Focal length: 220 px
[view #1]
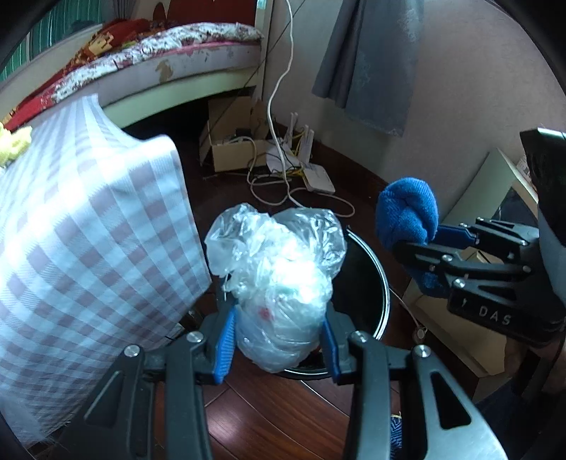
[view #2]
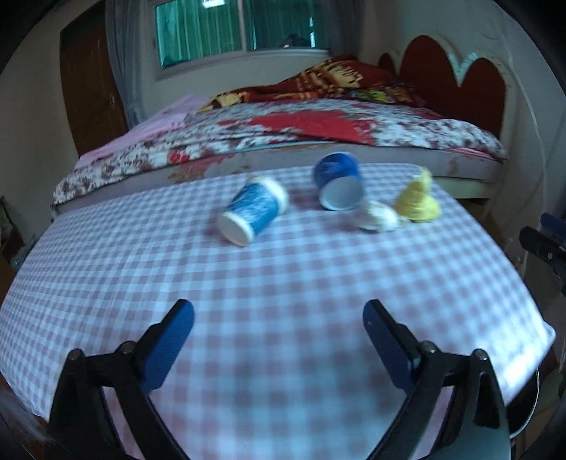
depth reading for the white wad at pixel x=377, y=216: 25 cm
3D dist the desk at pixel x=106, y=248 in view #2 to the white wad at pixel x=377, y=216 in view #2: 45 cm
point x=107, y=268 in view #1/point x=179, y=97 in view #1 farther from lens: point x=179, y=97 in view #1
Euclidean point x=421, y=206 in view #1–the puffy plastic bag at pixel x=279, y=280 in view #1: 12 cm
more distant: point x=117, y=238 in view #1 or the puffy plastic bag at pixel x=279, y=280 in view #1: point x=117, y=238 in view #1
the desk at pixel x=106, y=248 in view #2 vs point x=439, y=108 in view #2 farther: point x=439, y=108 in view #2
